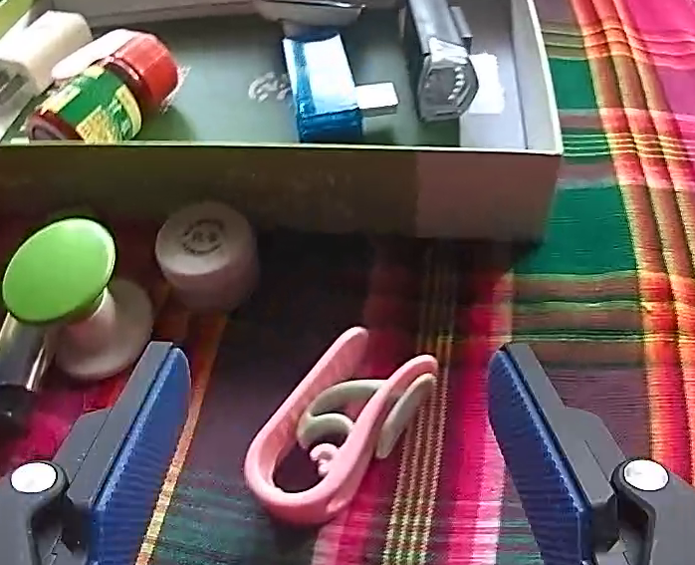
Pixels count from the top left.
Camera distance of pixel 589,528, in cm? Estimated at 7.2cm.
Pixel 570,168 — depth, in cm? The camera is 19.0cm from pixel 570,168.
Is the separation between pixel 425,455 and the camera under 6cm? No
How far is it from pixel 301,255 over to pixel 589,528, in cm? My estimate is 12.3cm.
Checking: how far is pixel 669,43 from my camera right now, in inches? About 9.1in.
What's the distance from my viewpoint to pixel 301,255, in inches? 7.0in from the camera.
